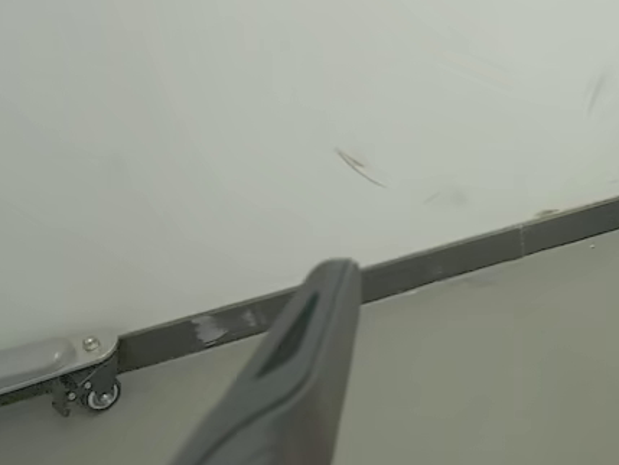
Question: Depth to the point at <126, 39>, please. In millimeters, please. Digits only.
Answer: 664

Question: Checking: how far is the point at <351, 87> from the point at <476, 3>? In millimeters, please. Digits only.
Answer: 145

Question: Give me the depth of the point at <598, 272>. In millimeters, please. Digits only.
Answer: 758

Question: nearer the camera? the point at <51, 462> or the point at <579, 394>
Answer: point at <579, 394>

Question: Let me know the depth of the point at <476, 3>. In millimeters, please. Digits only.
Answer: 646

